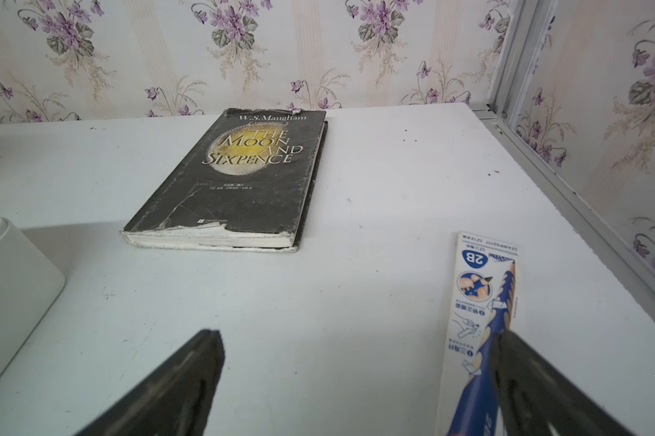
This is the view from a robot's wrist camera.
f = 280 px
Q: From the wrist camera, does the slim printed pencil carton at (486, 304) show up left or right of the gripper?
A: right
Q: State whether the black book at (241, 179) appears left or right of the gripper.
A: left
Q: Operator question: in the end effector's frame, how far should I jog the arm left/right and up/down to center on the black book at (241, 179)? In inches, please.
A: left: 4.4, then down: 1.4
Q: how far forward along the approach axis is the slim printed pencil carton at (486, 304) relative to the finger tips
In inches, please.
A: 2.9
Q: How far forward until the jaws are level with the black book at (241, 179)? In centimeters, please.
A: 19.5
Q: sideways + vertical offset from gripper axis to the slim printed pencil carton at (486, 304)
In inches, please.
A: right: 3.5, then down: 2.5
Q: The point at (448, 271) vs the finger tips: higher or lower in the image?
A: higher
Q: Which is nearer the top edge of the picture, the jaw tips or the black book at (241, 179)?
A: the black book at (241, 179)
